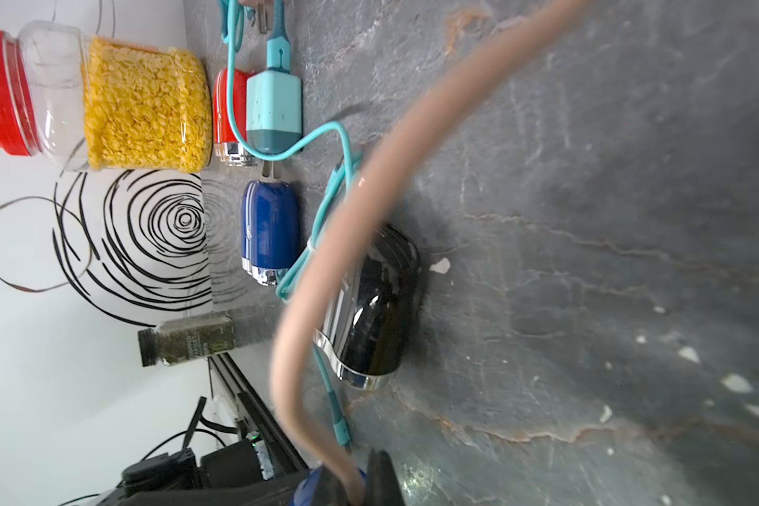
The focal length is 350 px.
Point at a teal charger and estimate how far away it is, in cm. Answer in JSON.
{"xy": [275, 85], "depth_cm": 21.5}
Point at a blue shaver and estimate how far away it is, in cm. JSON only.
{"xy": [271, 241], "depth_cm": 24.1}
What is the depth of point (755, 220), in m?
0.073
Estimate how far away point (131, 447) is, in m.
0.589
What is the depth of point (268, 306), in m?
0.336
